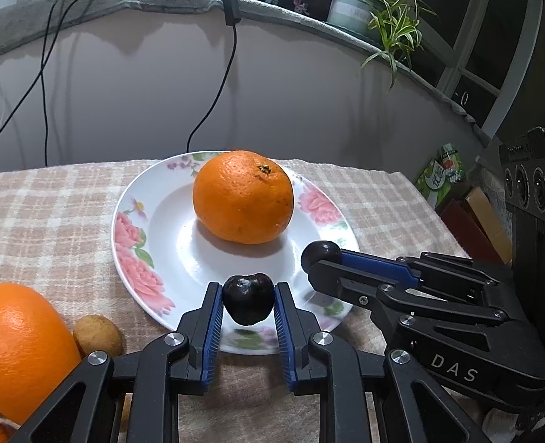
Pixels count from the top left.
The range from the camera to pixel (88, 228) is 162 mm.
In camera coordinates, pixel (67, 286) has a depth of 125 mm.
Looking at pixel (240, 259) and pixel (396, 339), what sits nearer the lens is pixel (396, 339).
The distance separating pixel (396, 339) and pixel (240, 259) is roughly 126 mm.
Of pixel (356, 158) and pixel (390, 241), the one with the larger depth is pixel (356, 158).
